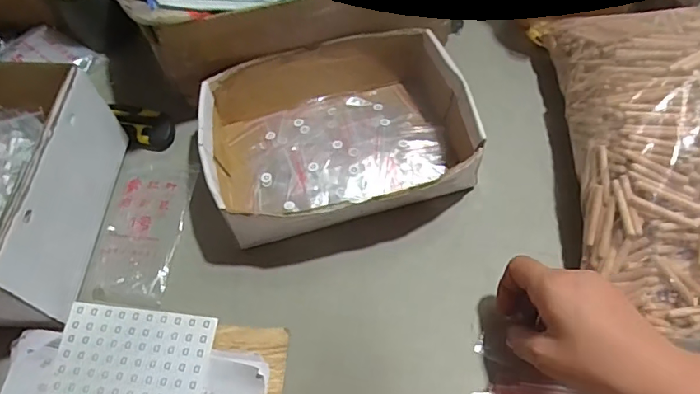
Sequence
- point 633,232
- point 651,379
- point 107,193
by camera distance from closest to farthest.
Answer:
1. point 651,379
2. point 633,232
3. point 107,193

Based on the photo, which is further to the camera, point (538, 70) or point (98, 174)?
point (538, 70)

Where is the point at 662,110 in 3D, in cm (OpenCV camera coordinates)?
(25.5, -7.1, 41.6)

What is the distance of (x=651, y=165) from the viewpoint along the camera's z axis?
40.1 centimetres

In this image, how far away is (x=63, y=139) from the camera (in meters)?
0.417

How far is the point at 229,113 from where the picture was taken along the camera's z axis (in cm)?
52.5

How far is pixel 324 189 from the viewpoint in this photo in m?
0.482

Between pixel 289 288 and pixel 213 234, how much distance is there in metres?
0.095

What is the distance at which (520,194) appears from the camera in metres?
0.486

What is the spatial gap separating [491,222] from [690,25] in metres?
0.249

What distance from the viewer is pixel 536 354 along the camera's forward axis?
339 mm

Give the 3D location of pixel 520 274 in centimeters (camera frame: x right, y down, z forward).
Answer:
(12.4, 5.7, 37.2)

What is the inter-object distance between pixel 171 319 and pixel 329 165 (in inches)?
7.77

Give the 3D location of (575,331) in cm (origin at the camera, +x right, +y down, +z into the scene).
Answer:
(14.1, 8.4, 31.9)

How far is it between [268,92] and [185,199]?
0.454 ft

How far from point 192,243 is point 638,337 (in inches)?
14.30

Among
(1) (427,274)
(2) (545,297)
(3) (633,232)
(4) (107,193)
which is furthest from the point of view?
(4) (107,193)

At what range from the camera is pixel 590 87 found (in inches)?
18.49

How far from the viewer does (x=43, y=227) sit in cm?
39.7

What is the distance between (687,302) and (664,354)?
118 millimetres

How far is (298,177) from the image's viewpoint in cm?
49.4

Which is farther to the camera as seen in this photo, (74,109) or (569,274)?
(74,109)

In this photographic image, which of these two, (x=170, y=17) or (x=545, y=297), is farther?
(x=170, y=17)
